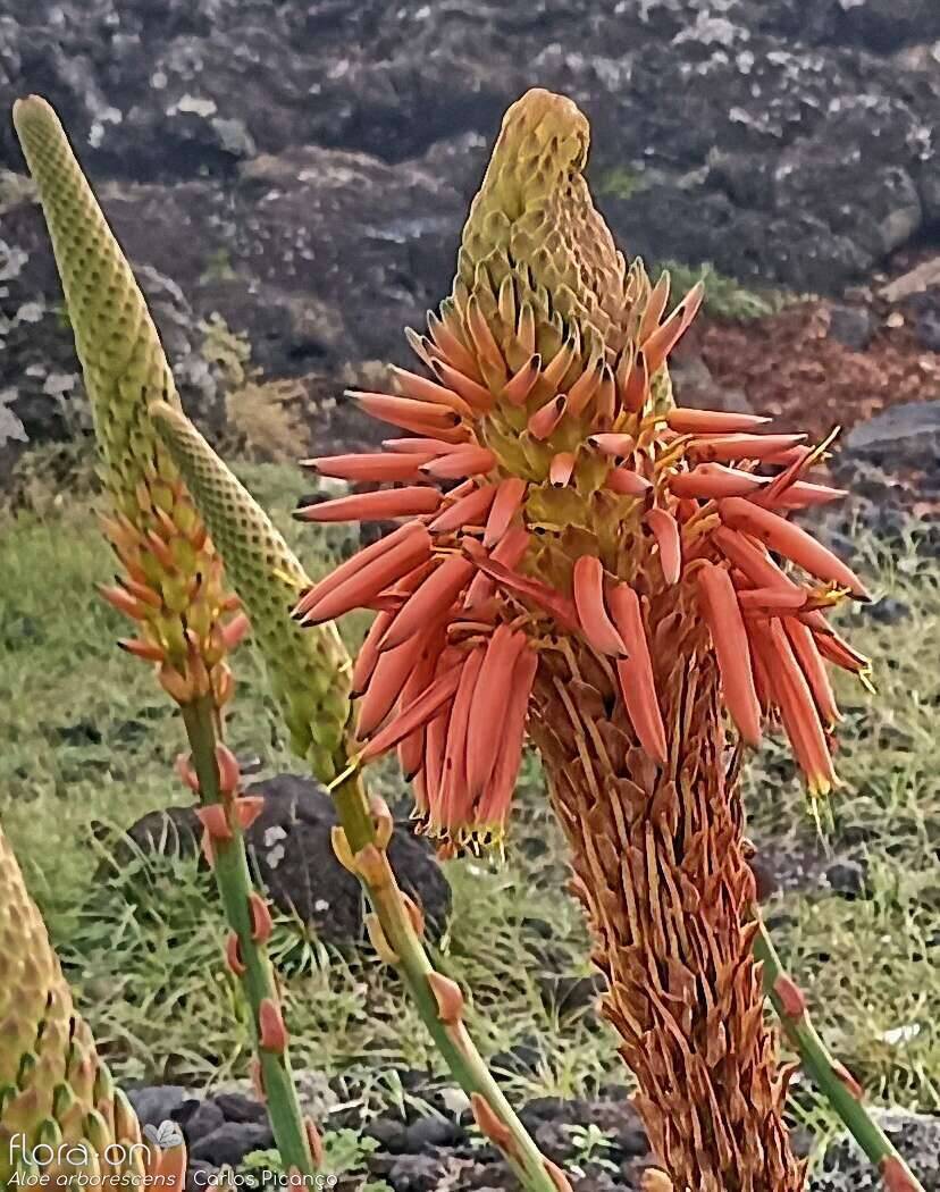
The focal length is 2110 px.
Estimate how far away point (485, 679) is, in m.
0.493
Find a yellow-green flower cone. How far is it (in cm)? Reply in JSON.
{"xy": [99, 307], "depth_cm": 58.7}
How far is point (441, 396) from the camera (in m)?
0.520
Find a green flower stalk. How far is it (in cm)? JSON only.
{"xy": [164, 572], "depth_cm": 60.2}
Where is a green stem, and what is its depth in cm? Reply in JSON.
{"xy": [250, 947], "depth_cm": 61.3}
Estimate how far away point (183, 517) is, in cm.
60.3
